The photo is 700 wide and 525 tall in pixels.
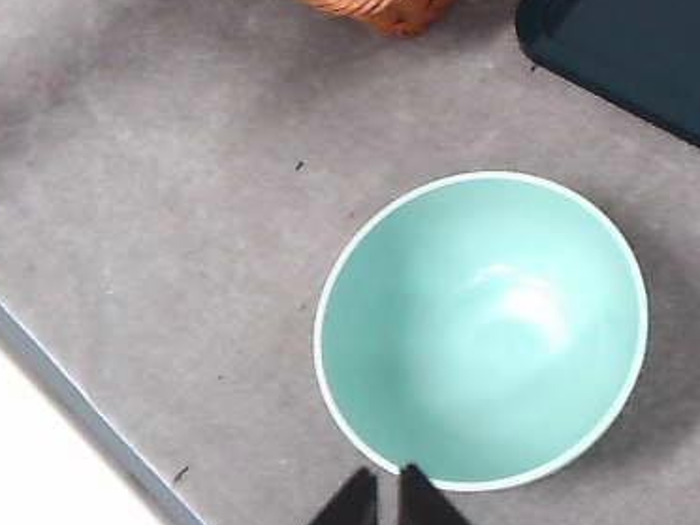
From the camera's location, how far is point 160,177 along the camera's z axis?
0.45m

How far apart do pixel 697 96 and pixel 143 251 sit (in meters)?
0.27

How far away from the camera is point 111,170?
46.9 centimetres

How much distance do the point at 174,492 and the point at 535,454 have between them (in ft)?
0.55

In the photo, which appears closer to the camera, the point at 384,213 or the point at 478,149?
the point at 384,213

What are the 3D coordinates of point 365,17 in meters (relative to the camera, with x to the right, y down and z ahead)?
(0.008, -0.118, 0.414)

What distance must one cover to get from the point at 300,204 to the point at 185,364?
3.70 inches

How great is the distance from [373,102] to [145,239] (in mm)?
136

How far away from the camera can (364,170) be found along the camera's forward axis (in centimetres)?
41.0

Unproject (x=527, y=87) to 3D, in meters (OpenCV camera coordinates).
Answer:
(0.083, -0.082, 0.397)

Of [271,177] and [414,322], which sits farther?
[271,177]

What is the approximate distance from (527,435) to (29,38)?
0.40 m

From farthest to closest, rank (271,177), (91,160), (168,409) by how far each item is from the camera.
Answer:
(91,160) → (271,177) → (168,409)

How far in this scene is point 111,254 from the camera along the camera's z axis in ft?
1.45

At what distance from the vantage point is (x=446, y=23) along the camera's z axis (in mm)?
429

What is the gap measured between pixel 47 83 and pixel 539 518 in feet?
1.25

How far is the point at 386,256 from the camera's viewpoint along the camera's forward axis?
0.34m

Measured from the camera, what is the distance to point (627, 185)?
359 millimetres

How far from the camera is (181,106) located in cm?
47.1

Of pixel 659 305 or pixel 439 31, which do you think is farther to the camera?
pixel 439 31

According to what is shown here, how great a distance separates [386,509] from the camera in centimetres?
33.9

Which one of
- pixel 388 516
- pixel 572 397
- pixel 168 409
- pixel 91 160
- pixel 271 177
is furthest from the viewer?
pixel 91 160

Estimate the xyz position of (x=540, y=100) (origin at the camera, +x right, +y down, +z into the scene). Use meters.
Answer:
(0.088, -0.075, 0.391)
